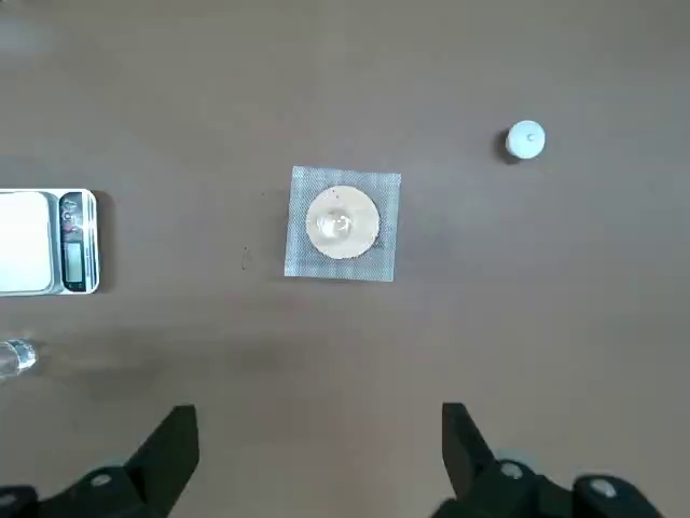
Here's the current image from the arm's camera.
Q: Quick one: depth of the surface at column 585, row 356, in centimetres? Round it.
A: 62 cm
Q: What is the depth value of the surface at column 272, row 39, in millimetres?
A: 589 mm
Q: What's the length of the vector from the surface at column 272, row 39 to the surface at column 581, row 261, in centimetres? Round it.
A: 55 cm
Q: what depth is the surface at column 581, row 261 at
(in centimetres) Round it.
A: 61 cm
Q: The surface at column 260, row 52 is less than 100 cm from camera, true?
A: yes
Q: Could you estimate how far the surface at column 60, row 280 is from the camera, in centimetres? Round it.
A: 58 cm
